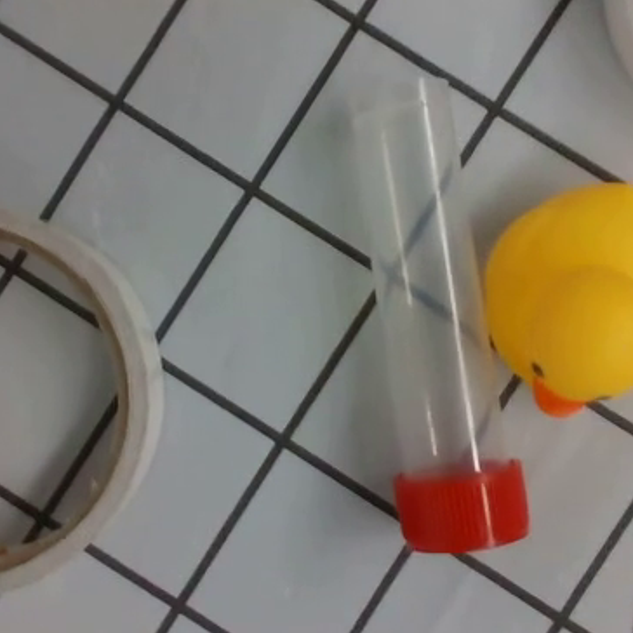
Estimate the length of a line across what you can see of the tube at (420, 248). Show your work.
True size ≈ 11.1 cm
Edge pixels: (394, 85), (469, 552)
Apparent size = √((469 − 394)² + (552 − 85)²) = 473 px
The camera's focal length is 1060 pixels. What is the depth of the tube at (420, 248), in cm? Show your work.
Distance from the camera = focal length × true size ÷ apparent size = 1060 × 11.1 ÷ 473 = 24.9 cm
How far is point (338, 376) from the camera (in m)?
0.25
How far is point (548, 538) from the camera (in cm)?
25.0
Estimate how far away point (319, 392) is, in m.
0.25
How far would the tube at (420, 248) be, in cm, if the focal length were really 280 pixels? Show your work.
Distance from the camera = focal length × true size ÷ apparent size = 280 × 11.1 ÷ 473 = 6.6 cm
